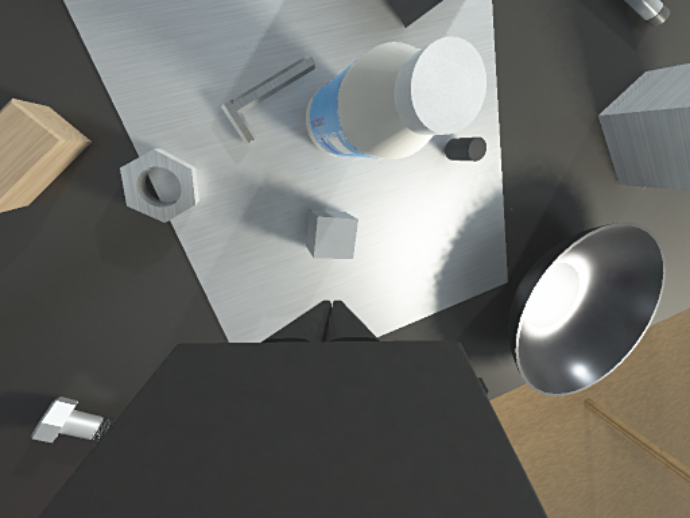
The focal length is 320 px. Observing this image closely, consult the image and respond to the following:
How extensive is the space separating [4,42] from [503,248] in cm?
38.8

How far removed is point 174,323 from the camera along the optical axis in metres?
0.246

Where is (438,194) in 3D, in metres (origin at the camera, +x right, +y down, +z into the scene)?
(0.082, -0.056, 0.279)

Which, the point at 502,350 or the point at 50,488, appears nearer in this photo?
the point at 50,488

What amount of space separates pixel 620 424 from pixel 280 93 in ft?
8.420

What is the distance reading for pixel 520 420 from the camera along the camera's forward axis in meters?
1.913

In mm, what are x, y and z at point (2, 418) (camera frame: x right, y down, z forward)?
(-248, 115, 231)

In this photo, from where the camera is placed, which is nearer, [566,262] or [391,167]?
[391,167]

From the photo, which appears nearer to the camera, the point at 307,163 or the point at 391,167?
the point at 307,163

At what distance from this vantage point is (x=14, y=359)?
0.221 meters

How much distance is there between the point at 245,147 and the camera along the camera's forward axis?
0.223 meters

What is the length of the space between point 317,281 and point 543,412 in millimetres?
2288

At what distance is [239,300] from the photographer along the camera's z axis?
0.255 m

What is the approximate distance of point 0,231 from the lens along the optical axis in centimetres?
19.7

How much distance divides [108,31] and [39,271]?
0.155 m

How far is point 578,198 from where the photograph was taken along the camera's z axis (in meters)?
0.331

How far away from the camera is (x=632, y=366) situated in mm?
2099
